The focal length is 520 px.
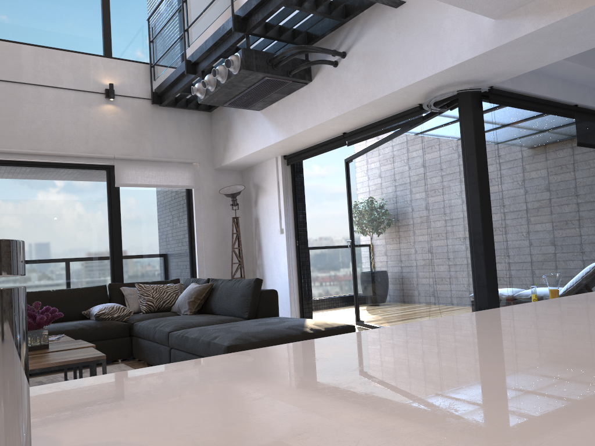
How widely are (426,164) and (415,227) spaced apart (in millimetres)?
613

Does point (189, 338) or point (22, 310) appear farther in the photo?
point (189, 338)

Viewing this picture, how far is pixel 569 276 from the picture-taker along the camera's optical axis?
457 cm

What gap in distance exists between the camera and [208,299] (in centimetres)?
493

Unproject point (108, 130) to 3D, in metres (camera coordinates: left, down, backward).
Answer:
(2.18, -1.16, -5.93)

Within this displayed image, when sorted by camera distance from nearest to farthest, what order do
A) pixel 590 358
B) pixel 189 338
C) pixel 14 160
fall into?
1. pixel 590 358
2. pixel 189 338
3. pixel 14 160

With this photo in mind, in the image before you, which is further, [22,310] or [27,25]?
[27,25]

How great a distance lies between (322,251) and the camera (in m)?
8.85

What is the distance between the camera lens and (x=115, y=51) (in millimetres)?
6116

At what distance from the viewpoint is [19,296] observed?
0.83ft

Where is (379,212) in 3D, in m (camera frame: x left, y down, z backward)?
(-0.89, -0.20, -5.59)

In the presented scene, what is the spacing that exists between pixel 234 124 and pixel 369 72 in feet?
7.80

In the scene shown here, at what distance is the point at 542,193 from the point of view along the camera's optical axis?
14.6ft

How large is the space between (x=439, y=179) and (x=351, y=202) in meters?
1.94

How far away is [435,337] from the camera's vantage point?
2.18 feet

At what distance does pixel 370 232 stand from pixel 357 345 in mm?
5235

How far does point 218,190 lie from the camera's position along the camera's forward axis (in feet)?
21.8

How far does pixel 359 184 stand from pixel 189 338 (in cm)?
316

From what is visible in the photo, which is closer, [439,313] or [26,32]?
[439,313]

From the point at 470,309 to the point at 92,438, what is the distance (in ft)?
13.4

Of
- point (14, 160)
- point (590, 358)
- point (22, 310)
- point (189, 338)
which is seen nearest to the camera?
point (22, 310)

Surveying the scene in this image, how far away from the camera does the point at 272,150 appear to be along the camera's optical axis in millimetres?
5697

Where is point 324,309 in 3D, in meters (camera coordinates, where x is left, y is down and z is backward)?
(-0.45, 1.32, -8.61)
